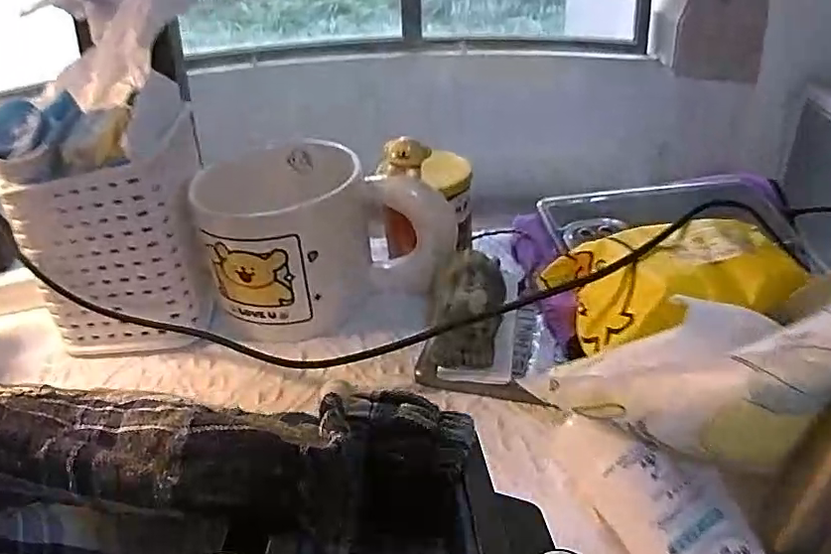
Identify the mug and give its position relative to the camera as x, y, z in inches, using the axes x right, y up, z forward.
(-2.0, 1.5, 11.7)
